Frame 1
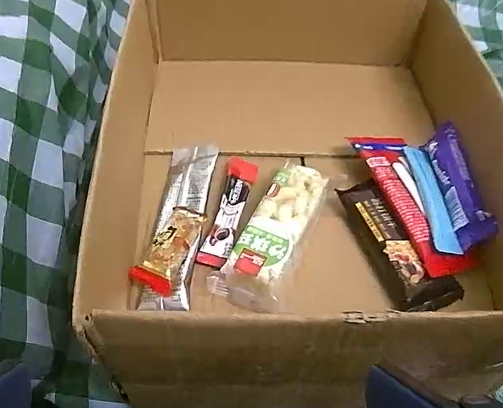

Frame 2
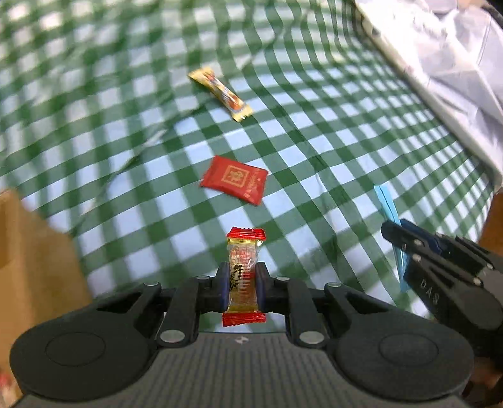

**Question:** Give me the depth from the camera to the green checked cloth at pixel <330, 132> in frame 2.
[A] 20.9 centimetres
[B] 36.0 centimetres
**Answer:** B

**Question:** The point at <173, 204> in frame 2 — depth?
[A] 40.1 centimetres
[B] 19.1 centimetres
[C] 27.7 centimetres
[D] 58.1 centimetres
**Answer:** C

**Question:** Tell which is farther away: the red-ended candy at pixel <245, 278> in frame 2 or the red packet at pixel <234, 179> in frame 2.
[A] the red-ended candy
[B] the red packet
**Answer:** B

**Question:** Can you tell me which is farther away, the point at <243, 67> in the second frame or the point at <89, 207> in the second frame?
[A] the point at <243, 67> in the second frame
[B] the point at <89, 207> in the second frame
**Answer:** A

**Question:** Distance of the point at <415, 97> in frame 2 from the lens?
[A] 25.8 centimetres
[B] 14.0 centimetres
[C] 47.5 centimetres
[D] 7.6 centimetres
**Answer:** C

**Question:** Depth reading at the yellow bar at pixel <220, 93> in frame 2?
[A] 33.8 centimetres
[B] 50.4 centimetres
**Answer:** A

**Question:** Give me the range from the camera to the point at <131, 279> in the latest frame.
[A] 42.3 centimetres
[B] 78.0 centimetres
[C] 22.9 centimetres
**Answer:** C

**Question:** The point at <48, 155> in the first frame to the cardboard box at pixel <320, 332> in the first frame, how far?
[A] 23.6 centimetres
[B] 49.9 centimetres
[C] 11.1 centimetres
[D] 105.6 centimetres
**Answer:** A

